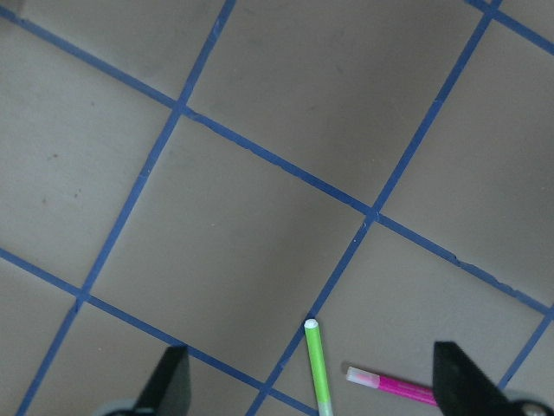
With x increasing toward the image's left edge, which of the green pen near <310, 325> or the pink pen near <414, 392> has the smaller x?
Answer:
the pink pen
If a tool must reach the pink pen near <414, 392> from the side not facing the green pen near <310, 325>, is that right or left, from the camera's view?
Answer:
right
